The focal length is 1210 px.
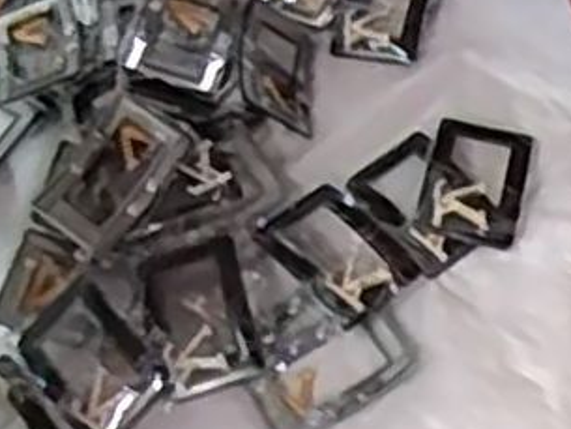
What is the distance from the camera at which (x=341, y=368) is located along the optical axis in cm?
33.0

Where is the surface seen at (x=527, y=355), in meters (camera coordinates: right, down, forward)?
(0.062, 0.036, 0.313)

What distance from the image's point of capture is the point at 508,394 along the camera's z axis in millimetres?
307

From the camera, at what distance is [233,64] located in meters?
0.36

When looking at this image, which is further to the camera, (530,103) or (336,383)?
(530,103)

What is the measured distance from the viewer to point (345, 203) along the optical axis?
35.2 centimetres

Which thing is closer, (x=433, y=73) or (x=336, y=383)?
(x=336, y=383)

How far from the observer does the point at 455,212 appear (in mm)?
336

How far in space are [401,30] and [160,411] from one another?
5.52 inches

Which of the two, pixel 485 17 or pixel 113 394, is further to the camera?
pixel 485 17

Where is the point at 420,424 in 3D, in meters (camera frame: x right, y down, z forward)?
(0.034, 0.053, 0.308)

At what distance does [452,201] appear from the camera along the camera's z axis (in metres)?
0.34

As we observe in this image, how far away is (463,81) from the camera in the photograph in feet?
1.23

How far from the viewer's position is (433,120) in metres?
0.37

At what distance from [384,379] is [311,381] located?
0.02m

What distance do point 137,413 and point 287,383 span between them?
4.0cm

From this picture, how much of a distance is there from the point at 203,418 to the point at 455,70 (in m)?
0.13

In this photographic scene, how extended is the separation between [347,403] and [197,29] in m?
0.13

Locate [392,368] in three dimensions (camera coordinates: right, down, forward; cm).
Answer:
(2.8, 4.0, 32.3)

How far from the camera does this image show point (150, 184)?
1.138ft

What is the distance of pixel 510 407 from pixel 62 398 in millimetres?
117
